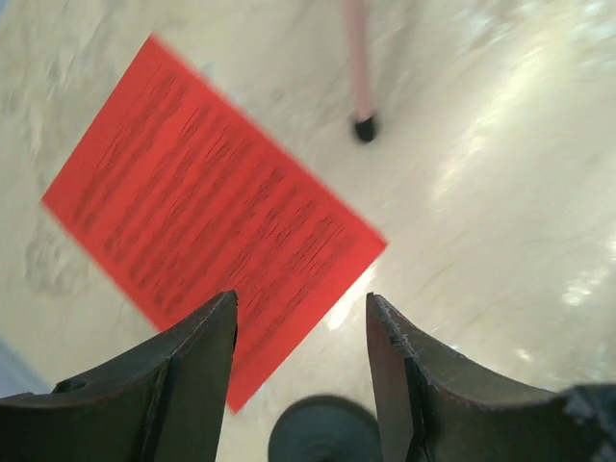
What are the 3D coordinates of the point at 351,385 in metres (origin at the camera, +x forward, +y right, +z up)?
(0.344, 0.037, -0.130)

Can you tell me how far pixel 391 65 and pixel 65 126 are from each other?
328 mm

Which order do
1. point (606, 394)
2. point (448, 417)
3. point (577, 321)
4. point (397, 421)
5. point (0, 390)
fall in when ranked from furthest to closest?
1. point (0, 390)
2. point (577, 321)
3. point (397, 421)
4. point (448, 417)
5. point (606, 394)

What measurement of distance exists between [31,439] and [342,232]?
11.98 inches

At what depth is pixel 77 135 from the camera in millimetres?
422

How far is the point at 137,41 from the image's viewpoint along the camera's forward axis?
15.73 inches

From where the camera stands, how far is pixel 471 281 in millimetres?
316

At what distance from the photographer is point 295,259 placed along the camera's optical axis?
356mm

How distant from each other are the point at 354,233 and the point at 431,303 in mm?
83

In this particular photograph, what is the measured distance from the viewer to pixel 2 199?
0.452 m

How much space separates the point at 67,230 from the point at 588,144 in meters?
0.472

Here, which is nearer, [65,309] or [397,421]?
[397,421]

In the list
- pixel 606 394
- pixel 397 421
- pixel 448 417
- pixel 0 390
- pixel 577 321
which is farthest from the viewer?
pixel 0 390

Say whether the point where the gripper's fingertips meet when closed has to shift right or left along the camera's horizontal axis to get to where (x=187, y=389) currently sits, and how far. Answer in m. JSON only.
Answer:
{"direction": "left", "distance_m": 0.024}

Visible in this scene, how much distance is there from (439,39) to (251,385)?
33.0 centimetres

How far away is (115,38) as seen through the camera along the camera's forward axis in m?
0.407

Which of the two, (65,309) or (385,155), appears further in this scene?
(65,309)

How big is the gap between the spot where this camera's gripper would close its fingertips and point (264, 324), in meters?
0.227

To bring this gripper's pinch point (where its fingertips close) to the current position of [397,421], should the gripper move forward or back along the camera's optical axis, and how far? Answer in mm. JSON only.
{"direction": "back", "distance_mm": 59}

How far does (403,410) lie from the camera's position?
83 mm

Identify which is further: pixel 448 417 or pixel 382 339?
pixel 382 339

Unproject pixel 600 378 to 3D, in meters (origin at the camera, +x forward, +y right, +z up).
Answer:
(0.290, 0.213, -0.108)

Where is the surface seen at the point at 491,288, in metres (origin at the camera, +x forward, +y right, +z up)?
(0.311, 0.141, -0.044)

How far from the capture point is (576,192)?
0.293 m

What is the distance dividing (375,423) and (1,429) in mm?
335

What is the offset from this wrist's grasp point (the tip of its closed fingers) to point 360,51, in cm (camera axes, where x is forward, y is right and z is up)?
(11.0, 3.6, 13.8)

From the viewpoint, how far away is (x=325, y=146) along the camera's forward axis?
0.347 m
